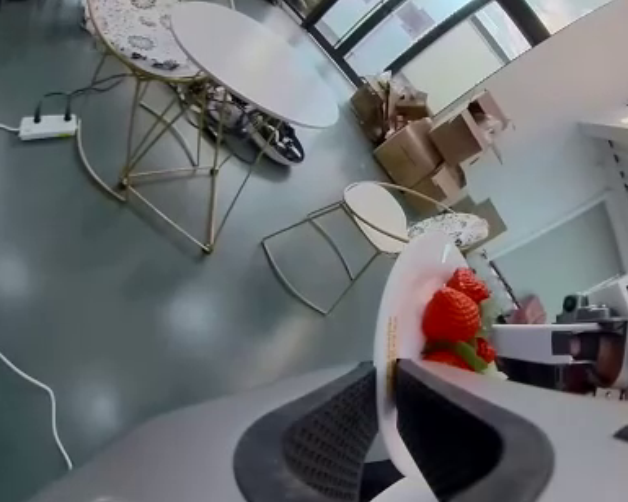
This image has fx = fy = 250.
farther item, the spot at pixel <253, 364> vs the table at pixel <253, 62> ... The spot at pixel <253, 364>.
distance the spot at pixel <247, 385> to the spot at pixel <172, 323> ... 31.7 cm.
